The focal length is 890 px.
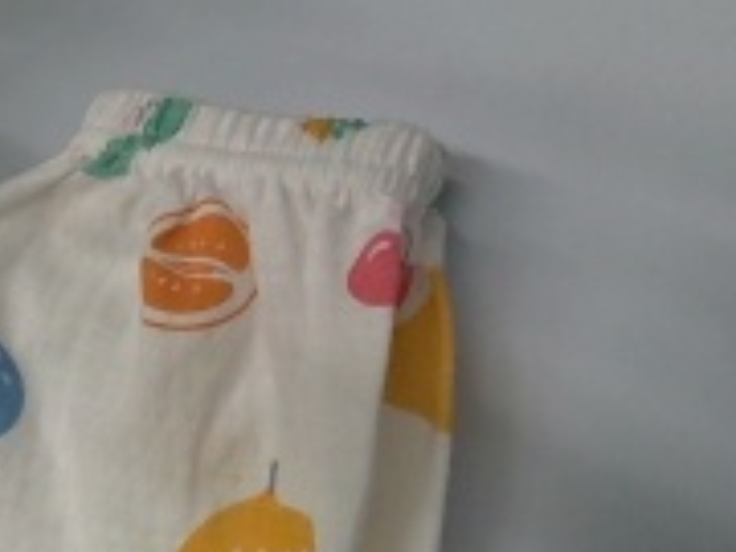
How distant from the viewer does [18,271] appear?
19.1 centimetres

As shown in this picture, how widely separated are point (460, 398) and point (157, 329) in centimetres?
5.8

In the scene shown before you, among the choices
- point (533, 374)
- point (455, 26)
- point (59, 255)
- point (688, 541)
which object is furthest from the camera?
point (455, 26)

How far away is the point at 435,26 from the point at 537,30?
0.086ft

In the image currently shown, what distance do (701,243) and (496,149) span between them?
0.157 feet

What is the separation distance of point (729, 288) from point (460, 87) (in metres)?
0.077

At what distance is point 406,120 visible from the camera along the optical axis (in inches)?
8.18

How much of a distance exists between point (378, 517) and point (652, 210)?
0.079m

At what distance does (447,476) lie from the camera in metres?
0.162

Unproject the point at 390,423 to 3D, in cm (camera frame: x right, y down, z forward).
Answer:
(0.4, 2.6, 16.2)

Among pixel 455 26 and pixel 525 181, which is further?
pixel 455 26

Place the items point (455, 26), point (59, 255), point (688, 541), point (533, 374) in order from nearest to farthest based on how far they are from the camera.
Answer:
point (688, 541) → point (533, 374) → point (59, 255) → point (455, 26)

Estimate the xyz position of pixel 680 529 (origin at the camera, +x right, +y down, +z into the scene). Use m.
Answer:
(0.049, 0.040, 0.146)

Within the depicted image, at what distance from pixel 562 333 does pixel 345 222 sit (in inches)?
1.80

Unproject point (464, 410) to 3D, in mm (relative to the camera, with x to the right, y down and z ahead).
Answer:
(18, 25, 167)

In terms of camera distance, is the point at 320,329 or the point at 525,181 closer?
the point at 320,329

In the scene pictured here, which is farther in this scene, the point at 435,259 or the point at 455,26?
the point at 455,26

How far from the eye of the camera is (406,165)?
0.167 meters

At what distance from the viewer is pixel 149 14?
26.2 centimetres

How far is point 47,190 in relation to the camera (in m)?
0.191

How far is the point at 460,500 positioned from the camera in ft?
0.522

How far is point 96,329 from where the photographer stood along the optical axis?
177mm

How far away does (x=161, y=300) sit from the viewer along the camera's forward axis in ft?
0.550
